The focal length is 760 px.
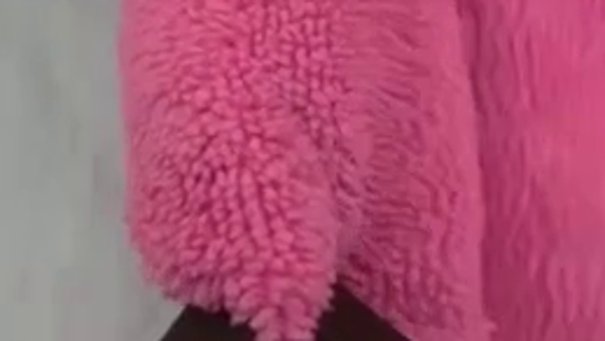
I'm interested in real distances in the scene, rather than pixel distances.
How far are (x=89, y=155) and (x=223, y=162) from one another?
66 millimetres

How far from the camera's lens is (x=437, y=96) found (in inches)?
4.52

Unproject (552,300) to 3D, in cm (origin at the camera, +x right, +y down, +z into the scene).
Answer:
(4.2, 2.2, 13.6)

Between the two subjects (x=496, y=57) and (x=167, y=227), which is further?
(x=496, y=57)

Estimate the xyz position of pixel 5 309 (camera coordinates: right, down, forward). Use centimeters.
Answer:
(-5.8, 2.7, 14.2)

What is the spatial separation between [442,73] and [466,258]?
1.09 inches

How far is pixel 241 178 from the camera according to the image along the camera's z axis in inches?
3.74

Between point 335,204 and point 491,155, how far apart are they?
0.054 meters

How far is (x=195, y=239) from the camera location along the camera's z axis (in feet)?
0.302

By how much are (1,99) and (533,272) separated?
0.113m

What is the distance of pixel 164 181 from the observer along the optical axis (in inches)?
3.84

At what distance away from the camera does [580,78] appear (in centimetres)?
15.3

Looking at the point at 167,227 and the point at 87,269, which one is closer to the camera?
the point at 167,227

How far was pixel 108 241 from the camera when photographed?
0.479ft

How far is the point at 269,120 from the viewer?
0.328 ft

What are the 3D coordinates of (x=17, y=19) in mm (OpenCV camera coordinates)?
(-65, -34, 166)

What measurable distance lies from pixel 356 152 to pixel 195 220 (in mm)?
25

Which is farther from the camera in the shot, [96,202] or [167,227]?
[96,202]

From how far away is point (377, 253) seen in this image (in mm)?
107

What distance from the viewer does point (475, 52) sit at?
0.154 meters

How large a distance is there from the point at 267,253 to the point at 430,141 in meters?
0.034
